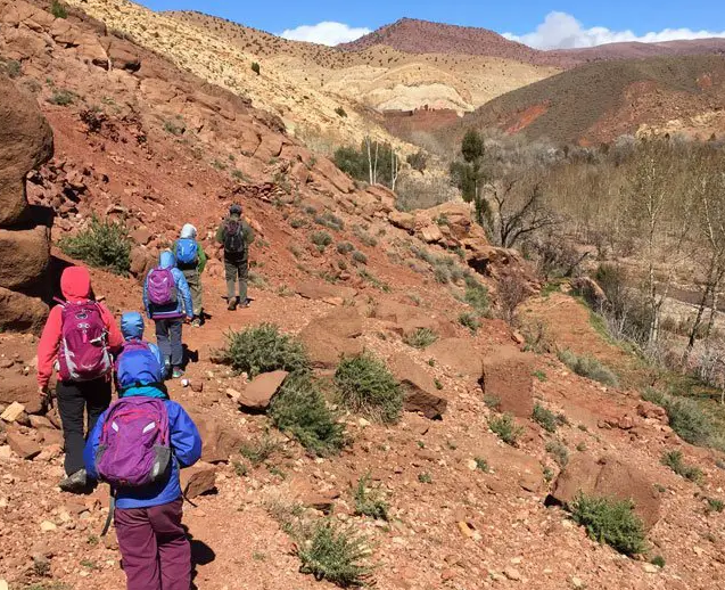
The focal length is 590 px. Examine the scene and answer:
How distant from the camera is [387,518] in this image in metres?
5.69

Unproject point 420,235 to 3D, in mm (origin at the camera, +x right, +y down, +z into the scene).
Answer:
(2064, -2108, 21016)

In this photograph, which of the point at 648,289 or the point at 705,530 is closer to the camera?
the point at 705,530

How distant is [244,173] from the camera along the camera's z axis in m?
16.8

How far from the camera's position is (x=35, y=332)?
6472 millimetres

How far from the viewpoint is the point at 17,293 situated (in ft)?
21.0

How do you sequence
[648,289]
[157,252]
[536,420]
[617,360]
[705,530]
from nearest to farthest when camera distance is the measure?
[705,530]
[536,420]
[157,252]
[617,360]
[648,289]

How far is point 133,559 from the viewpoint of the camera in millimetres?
3350

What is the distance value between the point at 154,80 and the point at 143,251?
10329mm

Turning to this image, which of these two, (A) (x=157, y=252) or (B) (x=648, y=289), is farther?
(B) (x=648, y=289)

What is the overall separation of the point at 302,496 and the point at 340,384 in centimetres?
220

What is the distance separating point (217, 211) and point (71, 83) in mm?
4897

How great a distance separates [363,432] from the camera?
6973 millimetres

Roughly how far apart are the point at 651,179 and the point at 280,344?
66.2 feet

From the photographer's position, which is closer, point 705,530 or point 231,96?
point 705,530

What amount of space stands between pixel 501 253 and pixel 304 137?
16229 mm

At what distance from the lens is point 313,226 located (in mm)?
15957

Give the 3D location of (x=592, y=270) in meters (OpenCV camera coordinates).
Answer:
(12.66, -1.35, 32.23)

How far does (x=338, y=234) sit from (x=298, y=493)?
38.1 feet

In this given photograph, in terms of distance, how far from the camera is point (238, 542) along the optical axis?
462 cm

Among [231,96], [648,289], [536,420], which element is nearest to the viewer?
[536,420]

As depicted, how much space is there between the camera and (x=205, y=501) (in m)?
5.03

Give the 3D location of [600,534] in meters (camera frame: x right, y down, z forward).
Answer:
(2.63, 2.65, 6.39)
